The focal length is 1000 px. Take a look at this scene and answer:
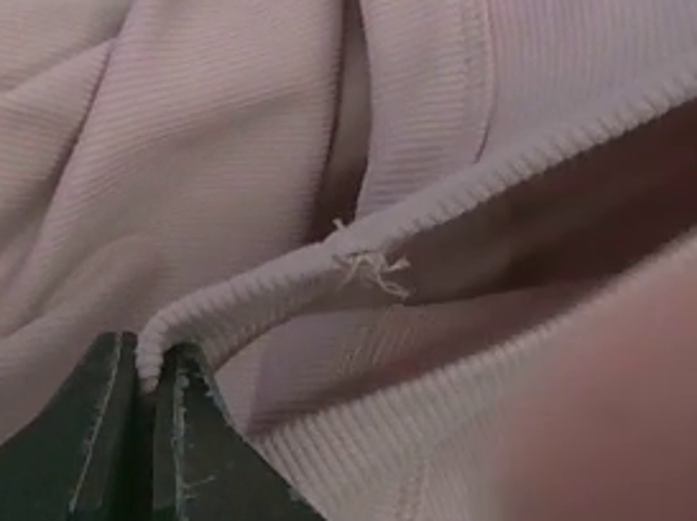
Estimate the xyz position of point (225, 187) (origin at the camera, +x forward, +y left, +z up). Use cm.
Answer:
(20.7, 2.6, 1.5)

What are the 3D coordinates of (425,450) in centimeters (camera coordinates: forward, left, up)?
(17.5, -1.2, -3.2)

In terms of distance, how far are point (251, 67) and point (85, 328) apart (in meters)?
0.06

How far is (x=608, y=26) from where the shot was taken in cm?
19.5

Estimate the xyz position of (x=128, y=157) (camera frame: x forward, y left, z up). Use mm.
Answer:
(196, 44, 21)

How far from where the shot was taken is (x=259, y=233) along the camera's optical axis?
213 mm

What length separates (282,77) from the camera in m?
0.21

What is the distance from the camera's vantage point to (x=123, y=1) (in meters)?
0.21

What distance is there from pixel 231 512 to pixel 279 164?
133mm

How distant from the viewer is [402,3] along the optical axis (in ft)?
0.65

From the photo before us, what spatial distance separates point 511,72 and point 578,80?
0.040ft

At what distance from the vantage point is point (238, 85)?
203 mm

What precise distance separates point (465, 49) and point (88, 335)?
9.4cm

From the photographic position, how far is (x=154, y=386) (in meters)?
0.12

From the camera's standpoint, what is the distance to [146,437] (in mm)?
112

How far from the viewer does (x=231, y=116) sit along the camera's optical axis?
8.00 inches
